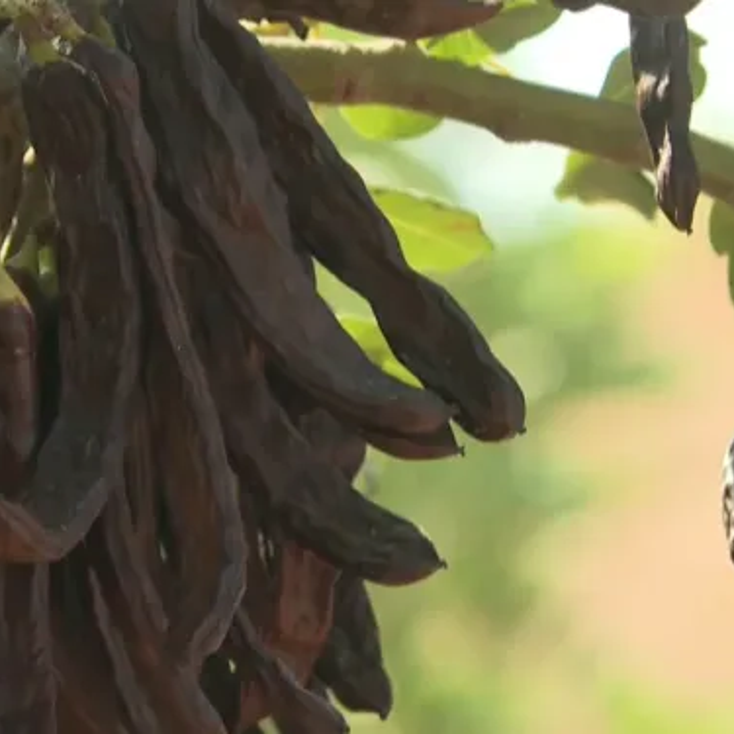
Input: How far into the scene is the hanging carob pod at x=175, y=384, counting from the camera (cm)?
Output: 53.1 centimetres
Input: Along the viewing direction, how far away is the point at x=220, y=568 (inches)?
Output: 20.8 inches
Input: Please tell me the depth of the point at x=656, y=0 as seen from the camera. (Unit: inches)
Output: 22.2 inches
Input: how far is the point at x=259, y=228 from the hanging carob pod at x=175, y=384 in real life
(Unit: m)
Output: 0.043 metres
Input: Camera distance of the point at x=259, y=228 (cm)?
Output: 54.5 centimetres
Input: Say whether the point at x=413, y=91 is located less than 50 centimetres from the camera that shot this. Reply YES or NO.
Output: NO
